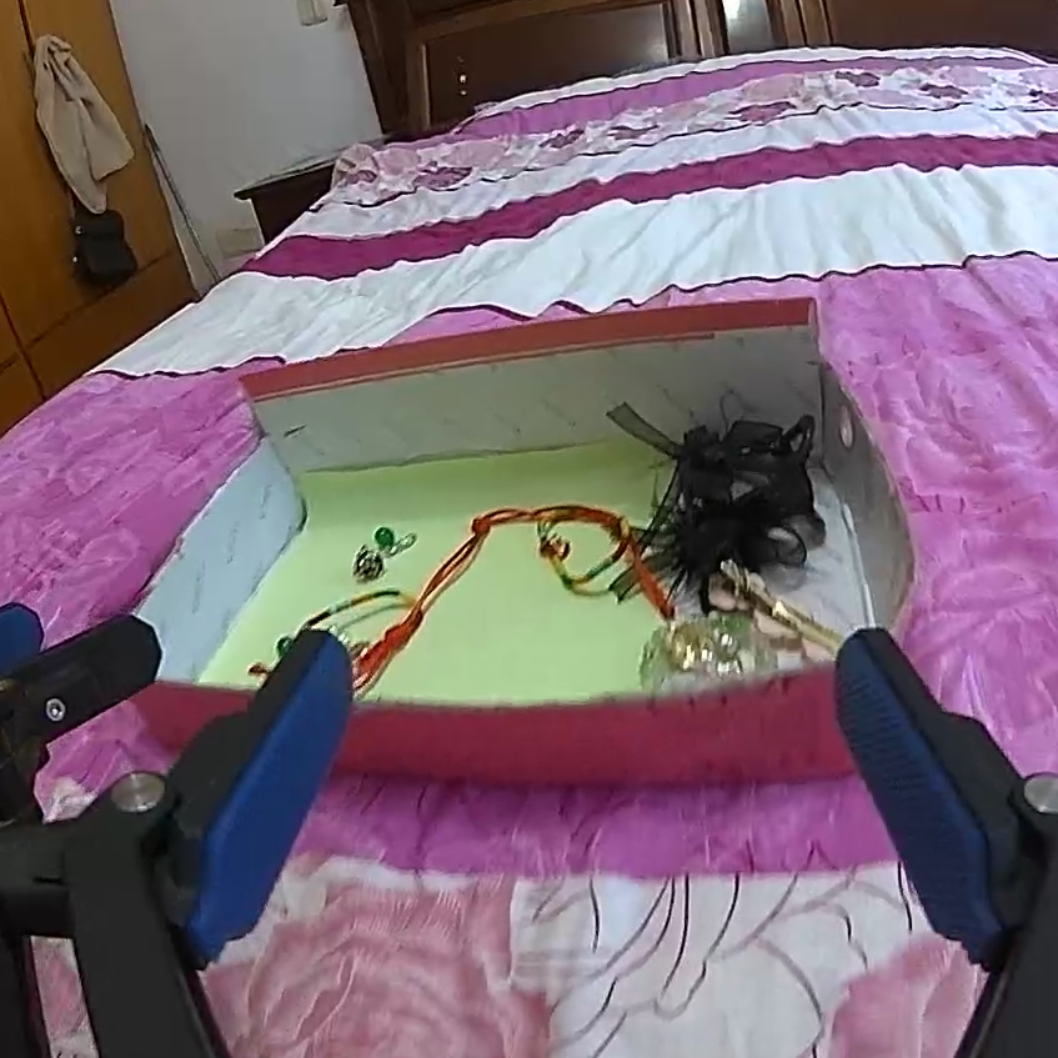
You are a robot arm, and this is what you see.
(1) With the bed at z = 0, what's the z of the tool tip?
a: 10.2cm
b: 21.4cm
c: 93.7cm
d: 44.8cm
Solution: a
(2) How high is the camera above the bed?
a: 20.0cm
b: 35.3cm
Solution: a
